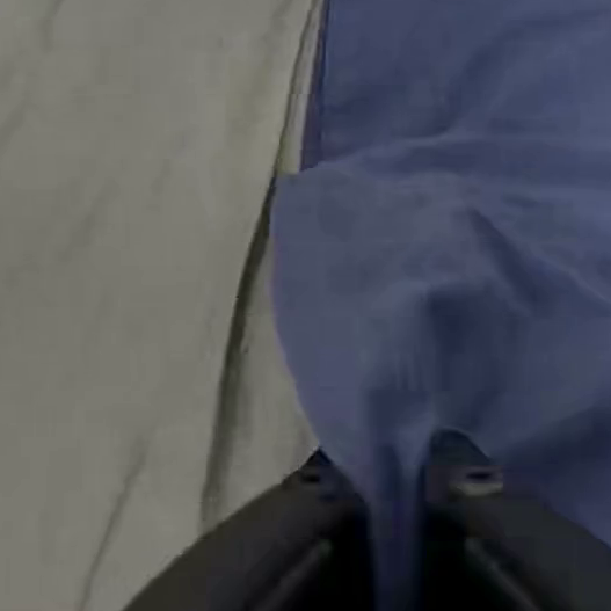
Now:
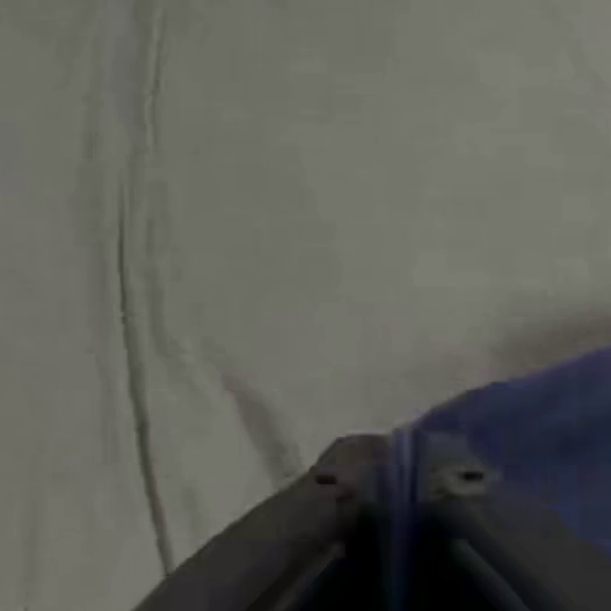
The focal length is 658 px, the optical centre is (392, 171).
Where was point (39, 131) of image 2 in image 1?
out of view
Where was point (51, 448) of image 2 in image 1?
[227, 23]
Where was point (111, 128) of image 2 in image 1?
out of view
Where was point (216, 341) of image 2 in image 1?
out of view
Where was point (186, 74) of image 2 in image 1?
out of view
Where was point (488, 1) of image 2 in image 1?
out of view
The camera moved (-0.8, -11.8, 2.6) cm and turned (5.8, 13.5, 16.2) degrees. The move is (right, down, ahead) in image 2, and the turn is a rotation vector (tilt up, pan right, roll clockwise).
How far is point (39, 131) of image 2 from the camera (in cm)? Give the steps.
In image 1: out of view, so can't triangulate
Depth by eye ≈ 35.0 cm
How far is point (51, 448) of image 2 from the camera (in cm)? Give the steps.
In image 1: (227, 23)
Lens distortion: too large to triangulate
Depth by eye ≈ 22.9 cm
